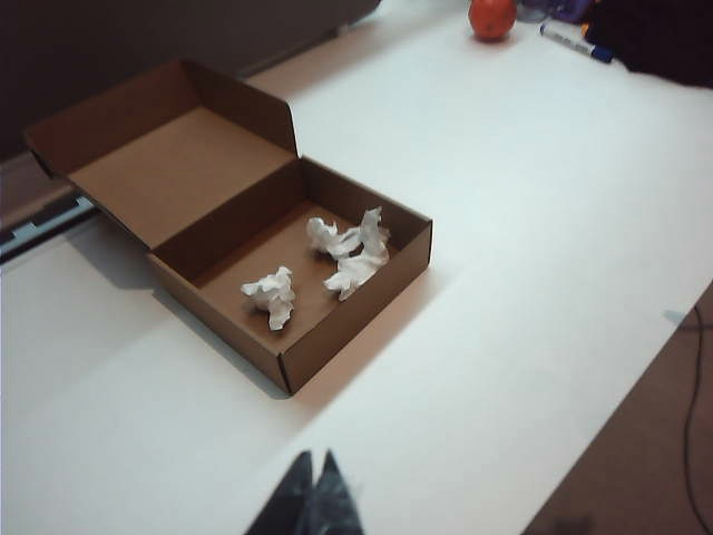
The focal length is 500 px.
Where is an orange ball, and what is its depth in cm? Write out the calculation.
Pixel: (490, 19)
Endpoints: (469, 21), (514, 21)
Apparent size = 514 - 469 = 45 px
Actual size ≈ 7.3 cm
Distance from the camera = focal length × actual size / apparent size = 500 × 7.3 / 45 = 81.1 cm
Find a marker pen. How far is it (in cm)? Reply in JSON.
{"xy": [576, 41], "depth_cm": 84.9}
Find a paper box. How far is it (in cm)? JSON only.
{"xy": [334, 346], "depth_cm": 45.2}
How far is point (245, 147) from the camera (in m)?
0.588
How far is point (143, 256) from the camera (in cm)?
56.1
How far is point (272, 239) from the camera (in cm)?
56.7
